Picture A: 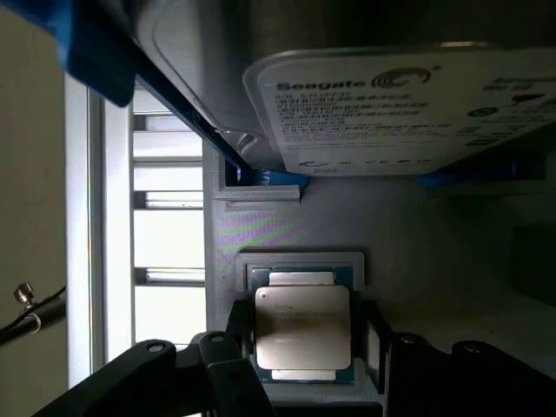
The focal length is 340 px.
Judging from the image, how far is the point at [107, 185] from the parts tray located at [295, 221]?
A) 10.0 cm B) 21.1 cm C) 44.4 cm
A)

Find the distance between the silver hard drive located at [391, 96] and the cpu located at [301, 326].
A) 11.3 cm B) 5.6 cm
A)

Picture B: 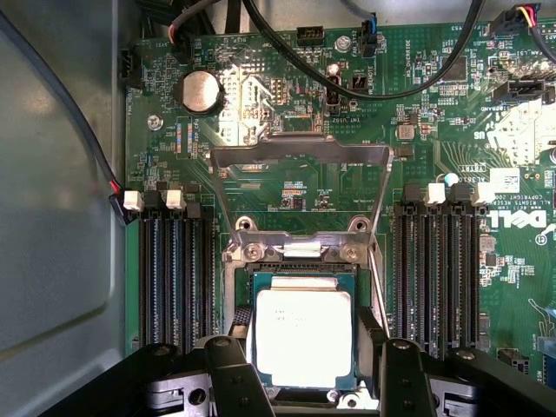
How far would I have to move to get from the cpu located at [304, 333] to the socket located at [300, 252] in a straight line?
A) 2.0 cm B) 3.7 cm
B)

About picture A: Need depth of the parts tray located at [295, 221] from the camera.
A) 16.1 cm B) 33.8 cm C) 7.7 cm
A)

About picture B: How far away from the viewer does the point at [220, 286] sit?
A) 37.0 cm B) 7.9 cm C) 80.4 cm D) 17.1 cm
D)

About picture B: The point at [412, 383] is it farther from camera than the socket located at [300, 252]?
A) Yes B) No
B)

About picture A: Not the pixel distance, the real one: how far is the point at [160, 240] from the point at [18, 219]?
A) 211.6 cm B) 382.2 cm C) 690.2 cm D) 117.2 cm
D)

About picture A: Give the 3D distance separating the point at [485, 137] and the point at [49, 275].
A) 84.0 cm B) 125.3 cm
B)

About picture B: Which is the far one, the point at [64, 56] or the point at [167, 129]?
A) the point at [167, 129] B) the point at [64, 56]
A)

